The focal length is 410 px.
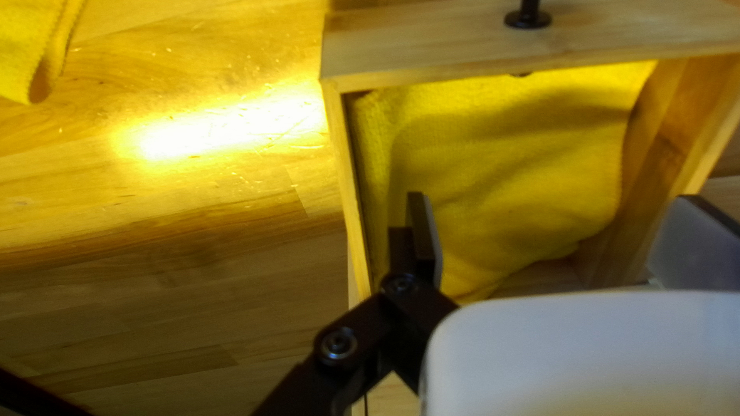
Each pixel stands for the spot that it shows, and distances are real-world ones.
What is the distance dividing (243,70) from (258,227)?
114 mm

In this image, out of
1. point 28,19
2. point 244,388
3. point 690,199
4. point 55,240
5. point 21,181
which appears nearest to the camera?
point 690,199

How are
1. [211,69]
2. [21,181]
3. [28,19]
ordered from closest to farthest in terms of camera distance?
[28,19] < [211,69] < [21,181]

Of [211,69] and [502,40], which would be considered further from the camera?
[211,69]

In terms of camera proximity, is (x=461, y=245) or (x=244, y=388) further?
(x=244, y=388)

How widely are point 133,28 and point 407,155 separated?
142 millimetres

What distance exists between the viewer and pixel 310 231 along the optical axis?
0.289 m

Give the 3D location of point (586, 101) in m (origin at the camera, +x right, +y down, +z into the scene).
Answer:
(0.106, -0.054, 0.198)

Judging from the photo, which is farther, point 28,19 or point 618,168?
point 618,168

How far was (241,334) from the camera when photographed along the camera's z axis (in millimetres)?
375

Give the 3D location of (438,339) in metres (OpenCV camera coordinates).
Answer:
(0.012, 0.023, 0.073)

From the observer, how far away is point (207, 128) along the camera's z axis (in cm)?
22.7

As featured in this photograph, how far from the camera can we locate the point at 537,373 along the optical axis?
0.210 feet

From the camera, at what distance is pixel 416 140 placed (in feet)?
0.679

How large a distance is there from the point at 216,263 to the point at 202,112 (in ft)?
0.423

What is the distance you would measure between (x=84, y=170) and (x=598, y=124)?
28.7 cm

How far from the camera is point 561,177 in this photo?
22.4 cm

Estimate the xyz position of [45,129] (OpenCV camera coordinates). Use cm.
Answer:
(-17.5, -4.5, 22.0)

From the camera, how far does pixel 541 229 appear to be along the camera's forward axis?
241 mm

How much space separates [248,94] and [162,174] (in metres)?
0.079

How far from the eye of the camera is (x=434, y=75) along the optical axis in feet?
0.422

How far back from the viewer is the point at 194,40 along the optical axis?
0.635 feet

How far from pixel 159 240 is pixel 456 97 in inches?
8.70
